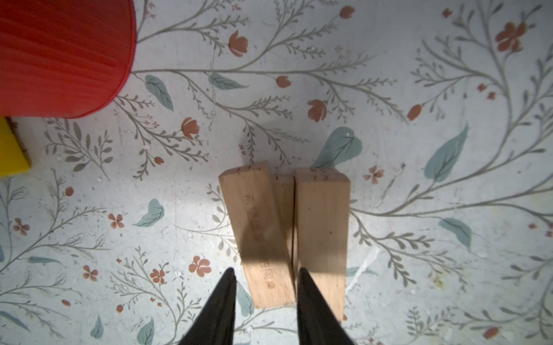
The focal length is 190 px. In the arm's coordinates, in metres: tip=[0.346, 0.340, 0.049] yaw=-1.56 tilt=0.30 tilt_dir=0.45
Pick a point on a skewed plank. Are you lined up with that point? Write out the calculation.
Skewed plank: pixel (260, 239)
Spot straight below the gripper: (266, 265)
Offset right in the picture ≈ -0.003 m
Offset up in the picture ≈ 0.014 m
Picture right, in the arm's axes = (cos(yaw), sin(yaw)) = (cos(-1.56), sin(-1.56)) = (0.011, -1.000)
Picture up, in the arm's axes = (-sin(yaw), cos(yaw)) = (1.000, 0.011)
Move = offset right × picture right + offset up × picture up = -0.003 × (0.011, -1.000) + 0.014 × (1.000, 0.011) = (0.014, 0.003) m
Goal = tip + move = (0.346, 0.340) + (0.014, 0.003) = (0.360, 0.343) m
Distance to move = √(0.014² + 0.003²) = 0.014 m
Lined up (within 0.02 m)? 0.014 < 0.02, so yes
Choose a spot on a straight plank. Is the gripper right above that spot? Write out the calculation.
Straight plank: pixel (321, 233)
Spot straight below the gripper: (266, 265)
Offset right in the picture ≈ 0.027 m
Offset up in the picture ≈ 0.019 m
Picture right, in the arm's axes = (cos(yaw), sin(yaw)) = (cos(-1.56), sin(-1.56)) = (0.011, -1.000)
Picture up, in the arm's axes = (-sin(yaw), cos(yaw)) = (1.000, 0.011)
Move = offset right × picture right + offset up × picture up = 0.027 × (0.011, -1.000) + 0.019 × (1.000, 0.011) = (0.019, -0.027) m
Goal = tip + move = (0.346, 0.340) + (0.019, -0.027) = (0.365, 0.313) m
Distance to move = √(0.019² + (-0.027)²) = 0.033 m
Lined up (within 0.02 m)? 0.033 ≥ 0.02, so no
